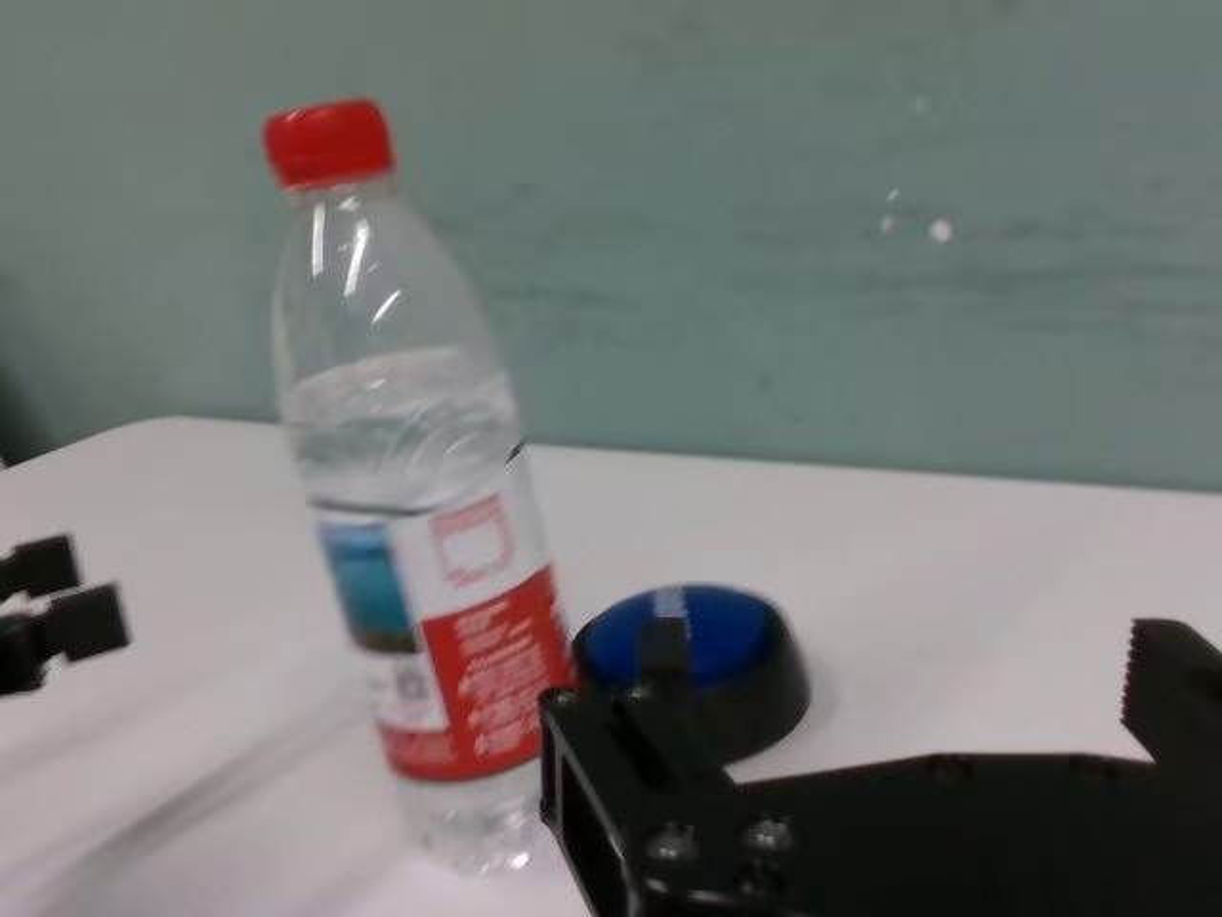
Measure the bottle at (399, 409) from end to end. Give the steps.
True size: about 22.4 cm
Endpoints: (325, 103), (510, 868)
Size in the image = sqrt((510 - 325)^2 + (868 - 103)^2) = 787 px
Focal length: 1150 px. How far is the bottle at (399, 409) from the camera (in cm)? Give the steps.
Depth = focal length * true size / size in the image = 1150 * 22.4 / 787 = 32.7 cm
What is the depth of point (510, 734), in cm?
33.5
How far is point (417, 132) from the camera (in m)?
0.706
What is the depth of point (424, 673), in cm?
32.3
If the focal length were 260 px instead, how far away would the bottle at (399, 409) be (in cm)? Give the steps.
Depth = focal length * true size / size in the image = 260 * 22.4 / 787 = 7.4 cm
